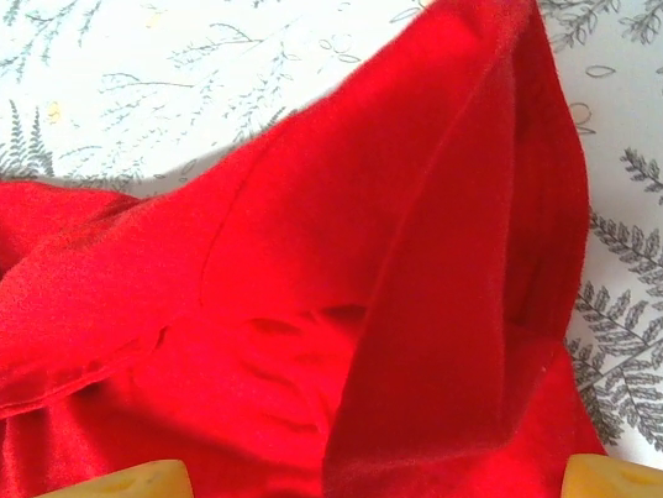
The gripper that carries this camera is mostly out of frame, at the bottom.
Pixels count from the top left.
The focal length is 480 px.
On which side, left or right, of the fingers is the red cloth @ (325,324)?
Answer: left
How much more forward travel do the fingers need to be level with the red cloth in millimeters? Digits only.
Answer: 76
